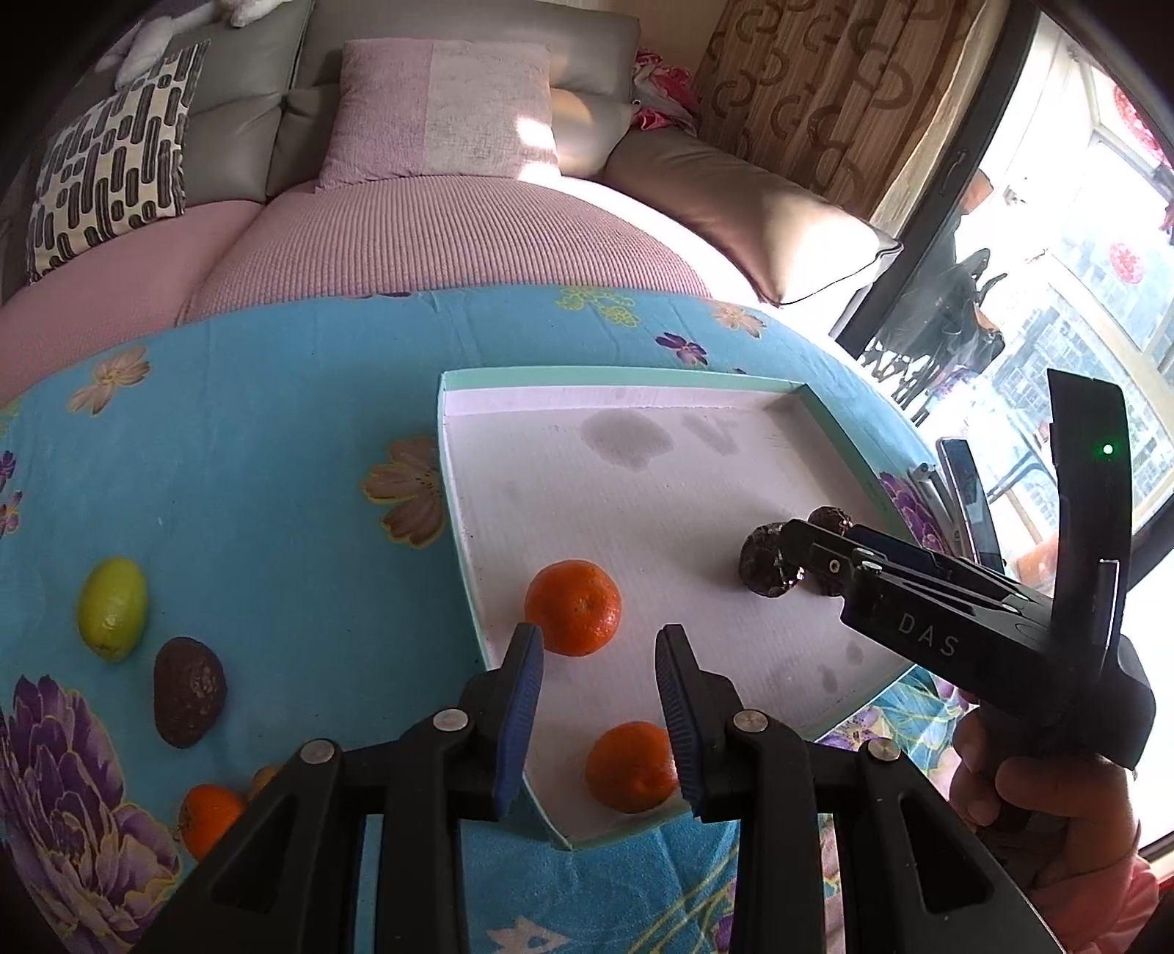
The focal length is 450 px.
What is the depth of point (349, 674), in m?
0.16
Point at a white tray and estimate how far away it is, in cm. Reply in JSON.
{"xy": [646, 475], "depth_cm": 26.4}
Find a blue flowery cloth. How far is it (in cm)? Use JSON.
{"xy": [254, 455], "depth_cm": 19.8}
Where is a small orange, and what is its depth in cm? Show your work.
Location: (572, 601)
Edge pixels: (545, 568), (602, 646)
Apparent span = √((602 - 545)² + (646 - 568)²) = 97 px
Actual span ≈ 3.8 cm
Distance = focal length × actual span / apparent span = 450 × 3.8 / 97 = 17.6 cm
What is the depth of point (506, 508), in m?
0.22
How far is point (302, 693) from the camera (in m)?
0.14
